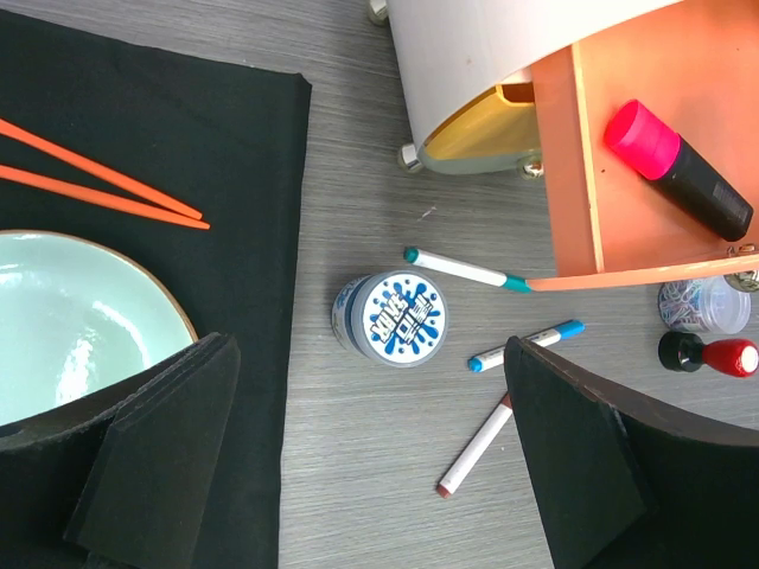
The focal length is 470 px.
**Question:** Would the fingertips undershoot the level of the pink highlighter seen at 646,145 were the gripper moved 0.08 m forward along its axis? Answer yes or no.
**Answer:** yes

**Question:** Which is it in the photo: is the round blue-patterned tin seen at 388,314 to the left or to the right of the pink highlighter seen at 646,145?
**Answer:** left

